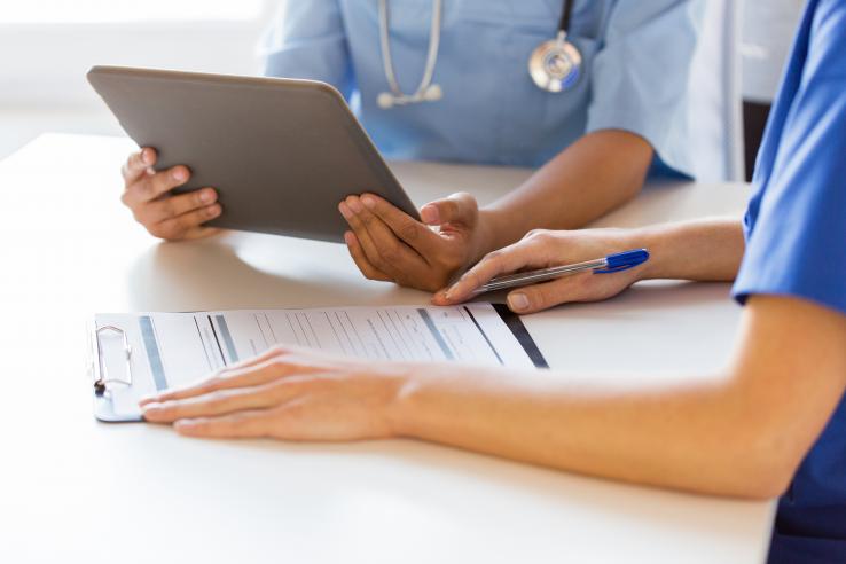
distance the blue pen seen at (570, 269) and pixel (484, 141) ~41.9 centimetres
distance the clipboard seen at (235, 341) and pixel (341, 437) ~15.1 centimetres
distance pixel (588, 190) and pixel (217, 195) ~32.9 centimetres
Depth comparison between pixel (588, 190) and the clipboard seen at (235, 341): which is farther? pixel (588, 190)
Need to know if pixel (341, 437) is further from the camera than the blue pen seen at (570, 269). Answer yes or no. no
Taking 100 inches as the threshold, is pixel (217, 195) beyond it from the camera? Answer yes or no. no
